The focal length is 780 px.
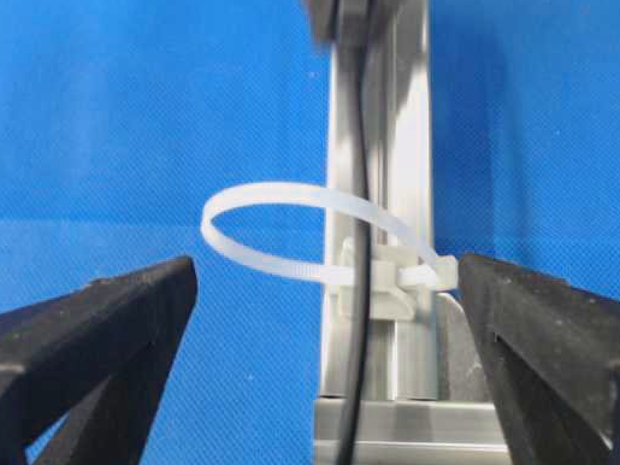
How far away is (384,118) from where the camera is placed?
0.235 meters

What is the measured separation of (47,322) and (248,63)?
0.188 meters

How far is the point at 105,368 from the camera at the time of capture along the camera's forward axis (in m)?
0.109

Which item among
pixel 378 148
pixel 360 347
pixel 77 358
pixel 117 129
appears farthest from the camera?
pixel 117 129

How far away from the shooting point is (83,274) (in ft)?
0.801

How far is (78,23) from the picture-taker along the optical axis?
0.288 m

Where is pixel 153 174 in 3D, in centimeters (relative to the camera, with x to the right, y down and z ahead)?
(-5.1, -1.9, 25.9)

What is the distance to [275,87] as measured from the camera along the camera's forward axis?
0.271m

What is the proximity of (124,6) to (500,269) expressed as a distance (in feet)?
0.670

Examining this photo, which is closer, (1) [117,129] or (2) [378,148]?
(2) [378,148]

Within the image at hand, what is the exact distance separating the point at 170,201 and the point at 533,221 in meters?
0.116

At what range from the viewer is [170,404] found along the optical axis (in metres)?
0.225

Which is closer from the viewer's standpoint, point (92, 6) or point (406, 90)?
point (406, 90)

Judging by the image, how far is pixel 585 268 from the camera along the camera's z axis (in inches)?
9.31

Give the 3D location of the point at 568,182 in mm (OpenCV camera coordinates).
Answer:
(83, -16, 250)

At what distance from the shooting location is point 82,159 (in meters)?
0.263

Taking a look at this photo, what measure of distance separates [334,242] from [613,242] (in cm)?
9.1
